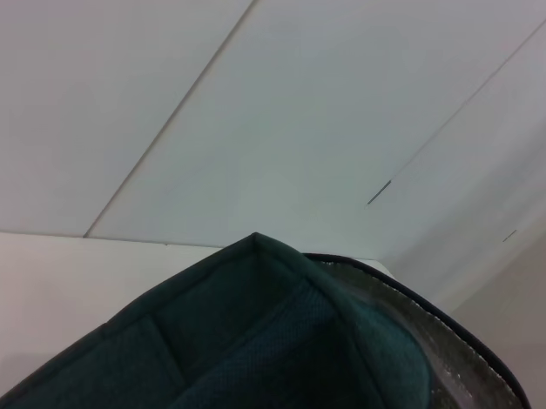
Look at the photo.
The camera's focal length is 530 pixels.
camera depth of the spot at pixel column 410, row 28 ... 468 mm
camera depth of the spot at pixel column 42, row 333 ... 348 mm
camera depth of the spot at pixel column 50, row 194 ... 382 mm
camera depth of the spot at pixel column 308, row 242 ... 693 mm
